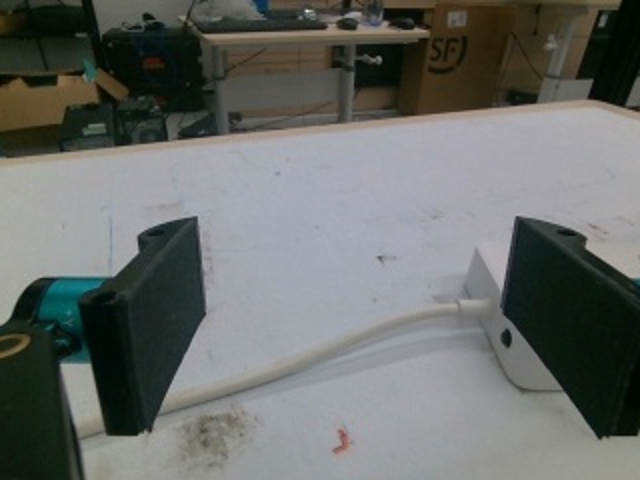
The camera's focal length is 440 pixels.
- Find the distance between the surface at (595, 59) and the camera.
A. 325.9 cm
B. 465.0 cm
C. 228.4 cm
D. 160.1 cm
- C.
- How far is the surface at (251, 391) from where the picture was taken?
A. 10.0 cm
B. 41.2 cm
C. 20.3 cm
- C.
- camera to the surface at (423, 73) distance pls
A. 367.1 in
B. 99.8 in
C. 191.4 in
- B.
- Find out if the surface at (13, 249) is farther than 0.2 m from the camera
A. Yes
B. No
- A.
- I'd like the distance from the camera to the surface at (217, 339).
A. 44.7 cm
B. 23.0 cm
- B.
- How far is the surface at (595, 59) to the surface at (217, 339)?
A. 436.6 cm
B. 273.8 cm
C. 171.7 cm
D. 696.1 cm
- B.
